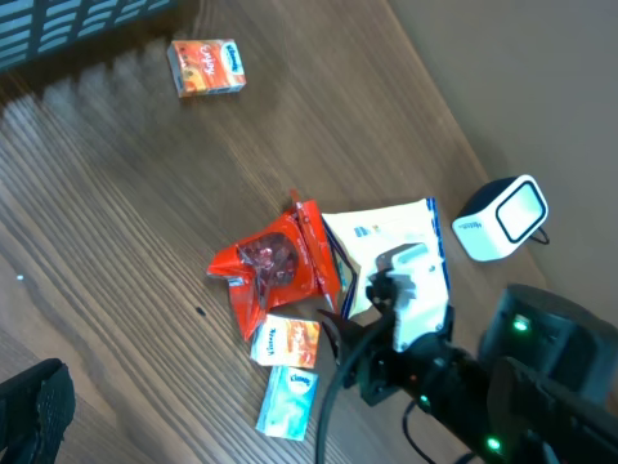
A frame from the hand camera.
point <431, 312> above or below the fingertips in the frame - above
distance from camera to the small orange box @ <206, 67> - 17.1 inches
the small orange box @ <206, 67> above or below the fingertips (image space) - above
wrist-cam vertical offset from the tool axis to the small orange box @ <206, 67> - up: 1.4 inches
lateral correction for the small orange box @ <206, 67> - left
